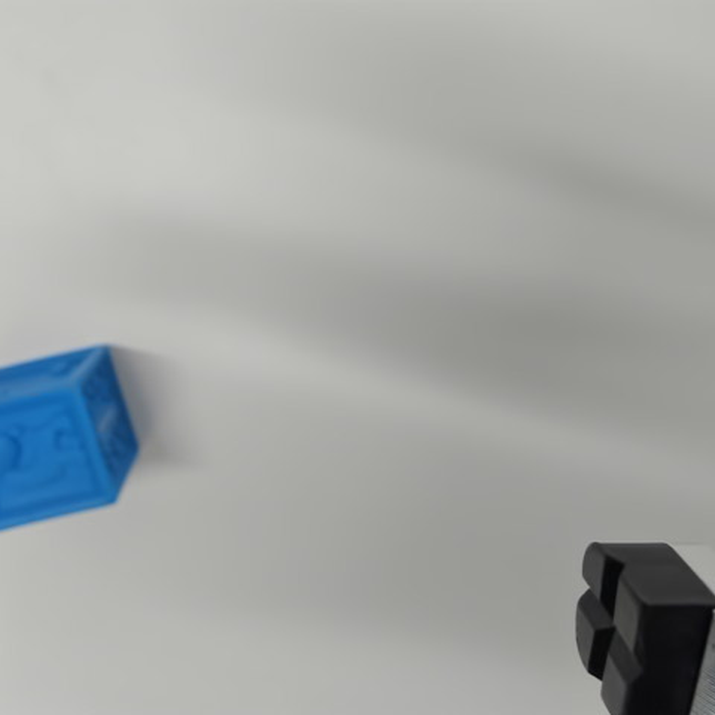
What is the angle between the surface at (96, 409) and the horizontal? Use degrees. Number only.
90
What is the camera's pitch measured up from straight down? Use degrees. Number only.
17
